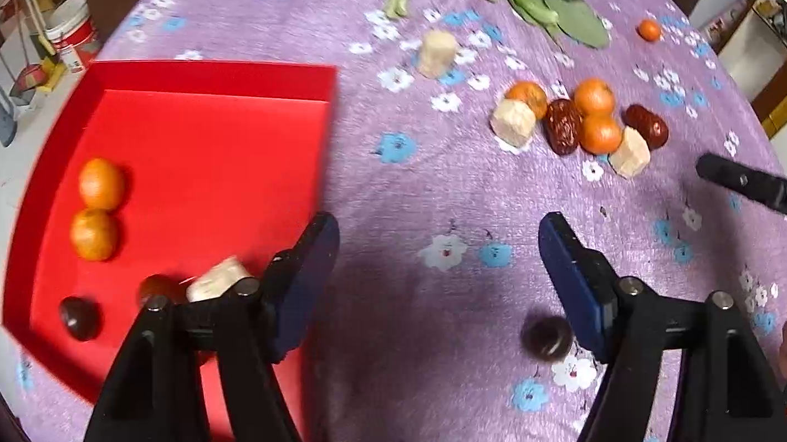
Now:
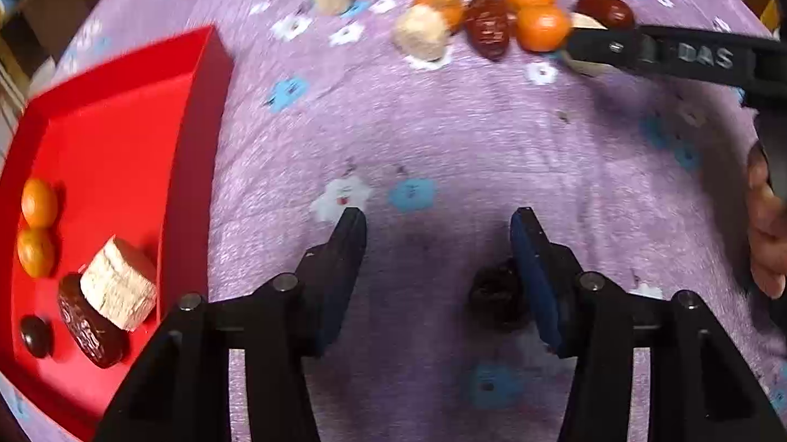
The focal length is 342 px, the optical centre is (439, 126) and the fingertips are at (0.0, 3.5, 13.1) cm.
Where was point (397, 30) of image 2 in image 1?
[496, 116]
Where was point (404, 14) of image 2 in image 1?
[501, 100]
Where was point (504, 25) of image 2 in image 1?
[576, 130]
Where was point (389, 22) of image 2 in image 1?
[483, 100]
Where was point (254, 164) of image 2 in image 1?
[366, 207]
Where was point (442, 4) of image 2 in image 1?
[534, 102]
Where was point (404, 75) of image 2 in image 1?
[493, 154]
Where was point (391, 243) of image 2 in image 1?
[476, 289]
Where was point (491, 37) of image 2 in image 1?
[567, 141]
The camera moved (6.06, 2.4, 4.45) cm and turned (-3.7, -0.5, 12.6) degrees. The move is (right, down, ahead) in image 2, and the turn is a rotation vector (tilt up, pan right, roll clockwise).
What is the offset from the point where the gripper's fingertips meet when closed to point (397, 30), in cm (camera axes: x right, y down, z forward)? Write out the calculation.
Same point in image 1: (496, 116)
Lens distortion: small
With the camera's turn undone = (496, 116) rotated by (3.7, 0.5, -12.6) degrees = (493, 81)
Parallax in x = 493 - 397 = 96 px
Pixels from centre = 493 - 439 = 54 px
Depth = (focal length * move right - pixels from centre * move ahead) / parallax = (342 * 6.06 - 54 * 4.45) / 96 = (2072.52 - 240.3) / 96 = 1832.22 / 96 = 19.1 cm
Right of the camera: about -2.4 cm
Down from the camera: about -5.6 cm
Offset = (right, down, depth) - fingertips = (-2.4, -5.6, 19.1) - (0.0, 3.5, 13.1) = (-2.4, -9.1, 6.0) cm
Between the fingers? no
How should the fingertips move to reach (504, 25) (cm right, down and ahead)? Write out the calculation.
Same point in image 1: (576, 130)
Lens distortion: too large to triangulate
Depth by eye: about 18.8 cm
Right of the camera: about 3.8 cm
Down from the camera: about -5.8 cm
Offset = (right, down, depth) - fingertips = (3.8, -5.8, 18.8) - (0.0, 3.5, 13.1) = (3.8, -9.3, 5.7) cm
Between the fingers? no
